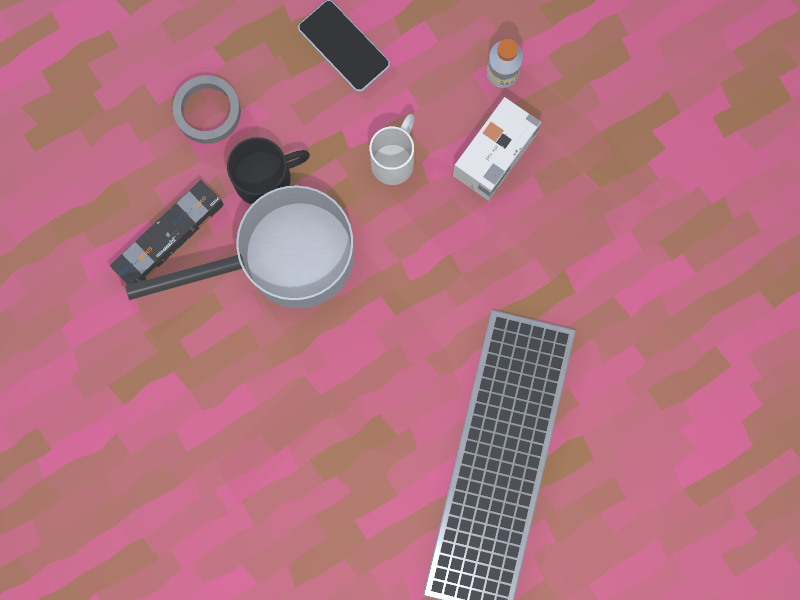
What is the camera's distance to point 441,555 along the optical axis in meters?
2.009

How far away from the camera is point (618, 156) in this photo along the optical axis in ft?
6.955

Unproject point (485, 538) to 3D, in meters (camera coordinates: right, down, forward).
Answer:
(0.125, 0.349, 2.016)

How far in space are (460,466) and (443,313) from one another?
0.761 feet

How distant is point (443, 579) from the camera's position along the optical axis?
6.575 ft

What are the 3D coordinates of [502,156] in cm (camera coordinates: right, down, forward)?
(15.2, -21.3, 205.0)

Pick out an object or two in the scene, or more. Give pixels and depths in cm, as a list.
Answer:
- phone [344, 46]: 214.1 cm

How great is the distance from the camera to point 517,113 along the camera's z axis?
206.0 centimetres

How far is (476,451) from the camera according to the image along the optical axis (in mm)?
2036

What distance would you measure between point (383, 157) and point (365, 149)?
0.031 m

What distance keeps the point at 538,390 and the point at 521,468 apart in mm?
119

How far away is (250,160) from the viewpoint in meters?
2.117

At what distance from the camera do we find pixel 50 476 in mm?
2047

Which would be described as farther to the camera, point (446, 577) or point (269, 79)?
point (269, 79)

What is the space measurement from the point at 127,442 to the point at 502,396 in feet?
1.846

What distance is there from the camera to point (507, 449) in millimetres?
2036
